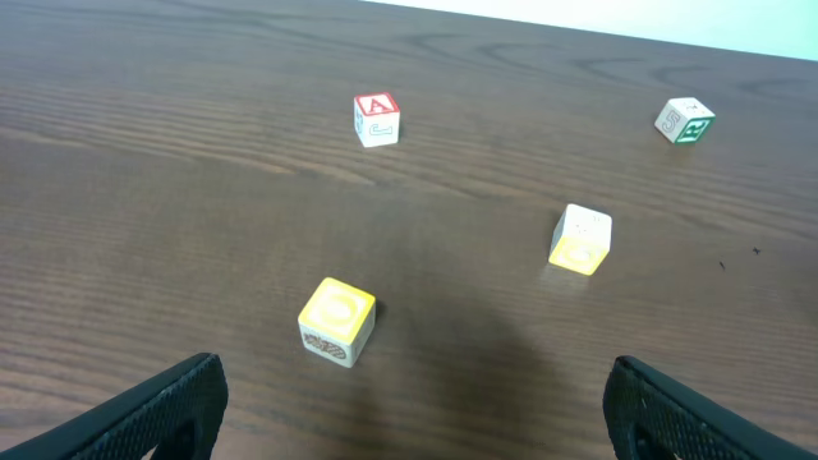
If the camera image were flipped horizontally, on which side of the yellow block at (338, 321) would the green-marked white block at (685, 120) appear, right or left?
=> left
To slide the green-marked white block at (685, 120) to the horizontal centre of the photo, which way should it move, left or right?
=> left
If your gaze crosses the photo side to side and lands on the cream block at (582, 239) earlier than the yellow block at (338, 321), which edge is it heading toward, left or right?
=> left
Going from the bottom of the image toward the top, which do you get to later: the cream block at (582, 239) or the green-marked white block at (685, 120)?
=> the green-marked white block
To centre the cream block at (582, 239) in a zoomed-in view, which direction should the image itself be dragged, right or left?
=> left
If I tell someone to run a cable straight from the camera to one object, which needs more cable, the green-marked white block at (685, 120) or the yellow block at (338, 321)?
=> the green-marked white block
